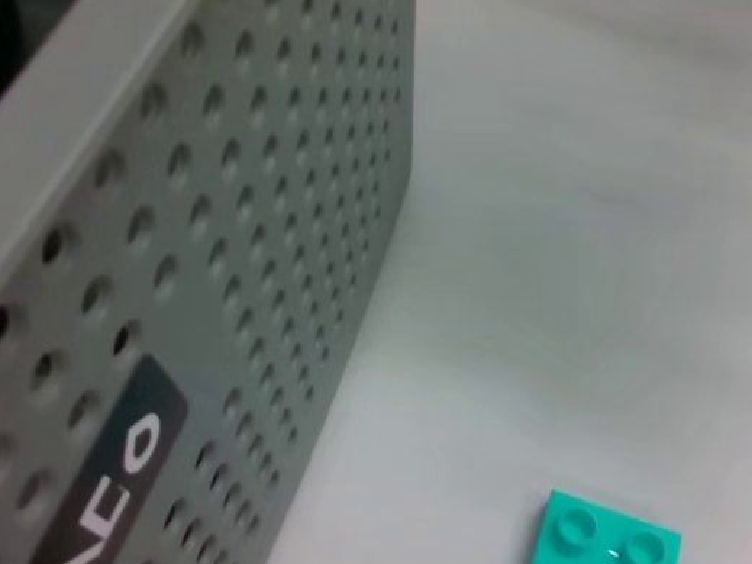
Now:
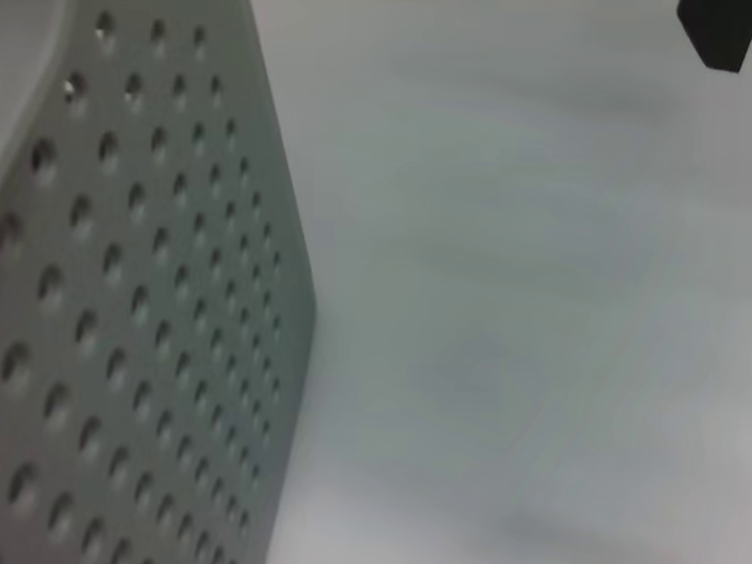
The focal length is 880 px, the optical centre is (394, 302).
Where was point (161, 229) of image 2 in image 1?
[339, 5]
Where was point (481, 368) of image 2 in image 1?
[553, 246]
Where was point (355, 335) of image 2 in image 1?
[441, 203]
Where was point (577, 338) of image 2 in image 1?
[645, 232]
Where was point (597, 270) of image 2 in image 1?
[672, 176]
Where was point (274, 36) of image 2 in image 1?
out of view
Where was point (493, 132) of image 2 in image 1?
[590, 44]
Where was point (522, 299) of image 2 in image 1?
[599, 192]
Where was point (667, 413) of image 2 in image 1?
[720, 306]
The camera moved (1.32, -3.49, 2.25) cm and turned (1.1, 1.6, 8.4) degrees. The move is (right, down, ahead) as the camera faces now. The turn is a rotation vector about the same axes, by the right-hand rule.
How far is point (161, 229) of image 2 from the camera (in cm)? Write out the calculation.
Match in image 1: (339, 5)
Lens distortion: small
With the camera's turn undone = (339, 5) rotated by (-1.1, -1.6, -8.4) degrees = (273, 36)
Parallax in y = 36 - 229 = -193 px
Pixels from centre = 36 - 302 = -266 px
Depth = (focal length * move down - pixels from centre * move ahead) / parallax = (880 * (-3.49) - (-266) * 2.25) / (-193) = (-3071.2 - (-598.5)) / (-193) = -2472.7 / (-193) = 12.8 cm
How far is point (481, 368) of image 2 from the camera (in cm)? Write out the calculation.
Match in image 1: (553, 246)
Lens distortion: small
With the camera's turn undone = (553, 246) rotated by (-1.1, -1.6, -8.4) degrees = (519, 242)
Parallax in y = 242 - 368 = -126 px
Pixels from centre = 242 - 302 = -60 px
Depth = (focal length * move down - pixels from centre * move ahead) / parallax = (880 * (-3.49) - (-60) * 2.25) / (-126) = (-3071.2 - (-135)) / (-126) = -2936.2 / (-126) = 23.3 cm
